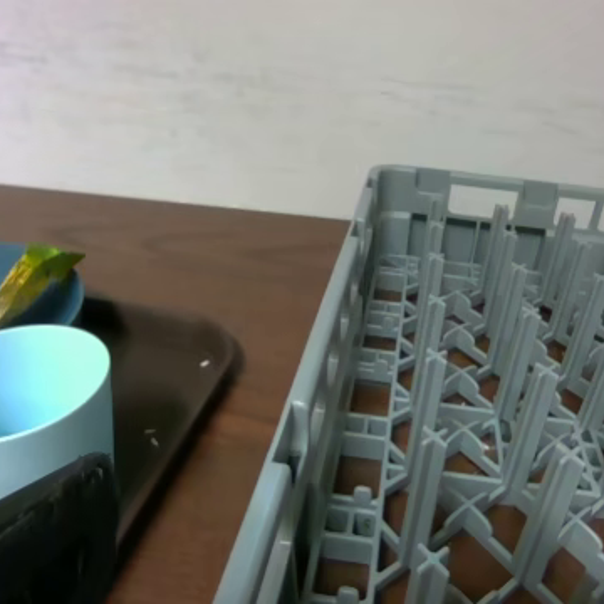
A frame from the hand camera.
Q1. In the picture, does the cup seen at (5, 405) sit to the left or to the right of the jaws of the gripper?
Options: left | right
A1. left

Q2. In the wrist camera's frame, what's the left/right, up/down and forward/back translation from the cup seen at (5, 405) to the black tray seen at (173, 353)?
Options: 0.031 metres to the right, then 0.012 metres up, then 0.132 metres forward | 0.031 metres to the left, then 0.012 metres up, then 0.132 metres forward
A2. 0.031 metres to the right, then 0.012 metres up, then 0.132 metres forward

